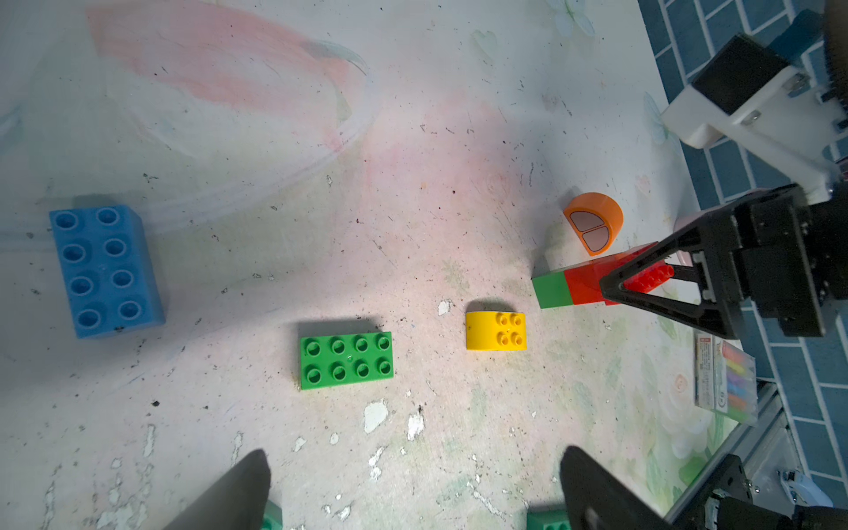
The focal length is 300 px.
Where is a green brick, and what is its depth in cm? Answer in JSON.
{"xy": [340, 359], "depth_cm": 20.1}
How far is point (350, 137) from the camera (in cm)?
24.7
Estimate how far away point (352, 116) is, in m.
0.251
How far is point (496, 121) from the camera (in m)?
0.323
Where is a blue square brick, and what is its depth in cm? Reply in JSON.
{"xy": [98, 236], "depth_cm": 15.8}
